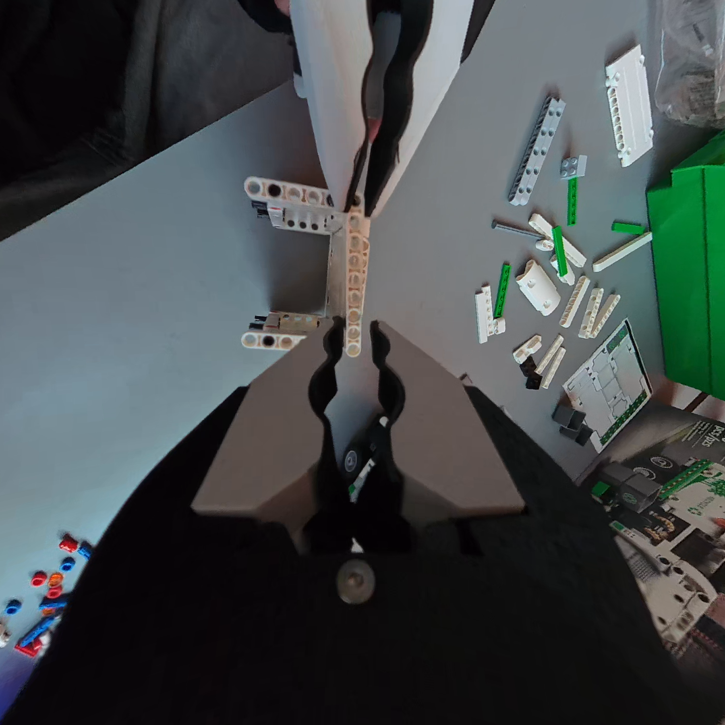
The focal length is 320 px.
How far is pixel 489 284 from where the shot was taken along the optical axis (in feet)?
0.99

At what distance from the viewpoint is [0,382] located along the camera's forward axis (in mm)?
189

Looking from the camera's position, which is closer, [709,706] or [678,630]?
[709,706]

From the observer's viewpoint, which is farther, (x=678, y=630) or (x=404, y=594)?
(x=678, y=630)

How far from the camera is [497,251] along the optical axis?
29.5cm

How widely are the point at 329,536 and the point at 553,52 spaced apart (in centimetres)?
43.5

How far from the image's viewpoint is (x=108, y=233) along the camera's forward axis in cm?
18.9

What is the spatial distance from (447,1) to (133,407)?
26.4 cm

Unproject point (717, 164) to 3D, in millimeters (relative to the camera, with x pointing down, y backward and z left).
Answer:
(-183, -297, -328)

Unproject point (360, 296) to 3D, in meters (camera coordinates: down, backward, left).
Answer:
(-0.029, -0.142, 0.001)

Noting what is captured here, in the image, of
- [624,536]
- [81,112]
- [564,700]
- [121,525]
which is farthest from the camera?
[624,536]

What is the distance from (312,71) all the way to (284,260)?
0.435ft

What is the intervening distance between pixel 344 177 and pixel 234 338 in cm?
14.7

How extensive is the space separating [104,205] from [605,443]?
577mm

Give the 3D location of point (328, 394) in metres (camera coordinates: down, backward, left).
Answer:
(0.010, -0.107, 0.011)

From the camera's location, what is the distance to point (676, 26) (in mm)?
284

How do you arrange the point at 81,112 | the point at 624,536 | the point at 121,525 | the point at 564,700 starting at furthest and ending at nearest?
1. the point at 624,536
2. the point at 81,112
3. the point at 121,525
4. the point at 564,700

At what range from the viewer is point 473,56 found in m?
0.24

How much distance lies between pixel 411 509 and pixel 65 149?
1.227 feet

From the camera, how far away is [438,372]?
3.97 inches

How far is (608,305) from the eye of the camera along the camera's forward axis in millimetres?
363

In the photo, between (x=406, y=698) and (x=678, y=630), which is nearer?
(x=406, y=698)

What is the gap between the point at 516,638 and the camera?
45 millimetres
